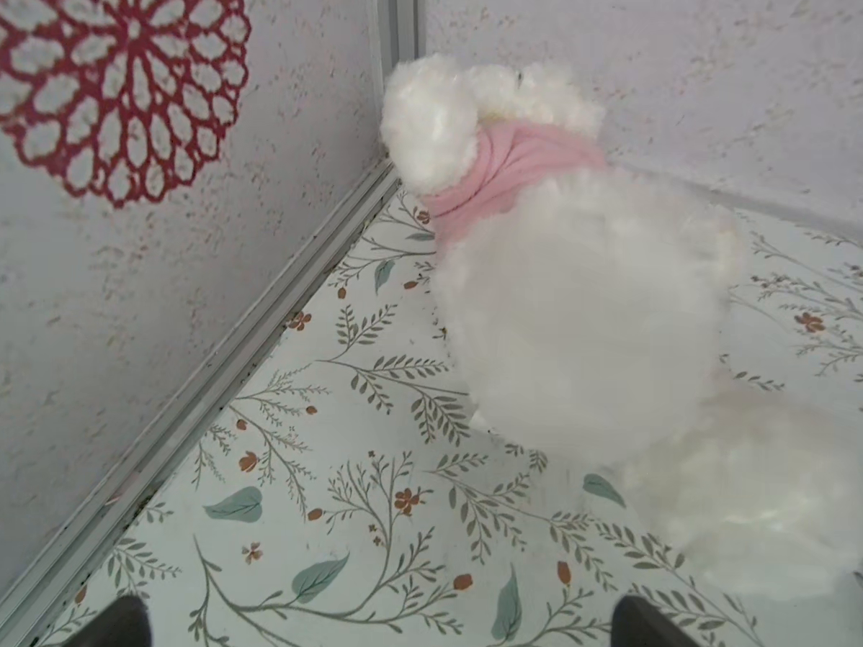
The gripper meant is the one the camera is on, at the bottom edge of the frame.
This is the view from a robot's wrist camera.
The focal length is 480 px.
**Camera view: the white plush toy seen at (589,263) left or right of the gripper? Answer in a sentence.**
I'd say right.

**Give me the range from the camera to the white plush toy. Tell me briefly.**
Estimated at 11.0 cm.

**In the eye-in-hand camera, how far vertically is the white plush toy from the gripper's approach line? Tell me briefly.**
A correction of 5.4 cm up.

